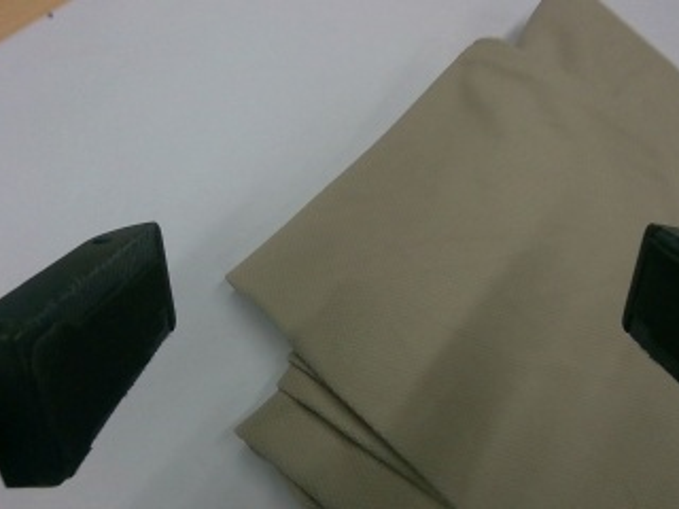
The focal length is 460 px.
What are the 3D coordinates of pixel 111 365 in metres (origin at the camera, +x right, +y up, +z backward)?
(-0.035, -0.017, -0.073)

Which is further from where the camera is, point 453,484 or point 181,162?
point 181,162

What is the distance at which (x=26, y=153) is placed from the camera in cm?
17.8

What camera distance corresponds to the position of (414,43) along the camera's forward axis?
0.198 metres

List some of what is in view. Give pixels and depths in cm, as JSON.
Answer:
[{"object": "cloth", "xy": [510, 308], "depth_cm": 12.6}]

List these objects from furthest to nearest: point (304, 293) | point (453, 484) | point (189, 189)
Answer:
point (189, 189) > point (304, 293) > point (453, 484)

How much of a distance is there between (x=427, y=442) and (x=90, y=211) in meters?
0.137

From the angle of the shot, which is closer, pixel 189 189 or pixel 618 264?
pixel 618 264

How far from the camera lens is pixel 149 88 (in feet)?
0.626

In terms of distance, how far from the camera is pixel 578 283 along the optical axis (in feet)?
0.426

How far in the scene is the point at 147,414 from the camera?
0.453ft

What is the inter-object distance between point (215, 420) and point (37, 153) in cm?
12.3

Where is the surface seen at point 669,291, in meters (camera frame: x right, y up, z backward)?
(0.056, -0.006, -0.075)

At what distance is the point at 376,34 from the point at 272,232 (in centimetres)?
10.4

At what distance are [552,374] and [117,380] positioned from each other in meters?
0.104

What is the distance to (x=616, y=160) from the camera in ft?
0.469

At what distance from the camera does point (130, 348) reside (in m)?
0.079

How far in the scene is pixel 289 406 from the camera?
0.400ft
